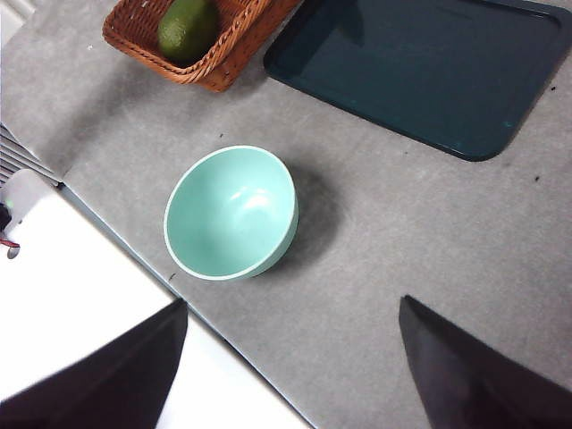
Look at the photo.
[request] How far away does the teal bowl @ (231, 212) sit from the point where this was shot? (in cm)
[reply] Close to 39.0 cm.
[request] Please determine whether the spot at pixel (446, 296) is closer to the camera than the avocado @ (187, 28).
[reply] Yes.
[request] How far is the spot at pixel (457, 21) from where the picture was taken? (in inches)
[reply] I'd say 15.2 in.
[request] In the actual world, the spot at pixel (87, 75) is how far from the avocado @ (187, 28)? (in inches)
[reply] The distance is about 8.2 in.
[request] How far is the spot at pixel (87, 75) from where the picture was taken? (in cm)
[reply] Depth: 55.8 cm.
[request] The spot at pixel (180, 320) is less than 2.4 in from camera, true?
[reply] No.
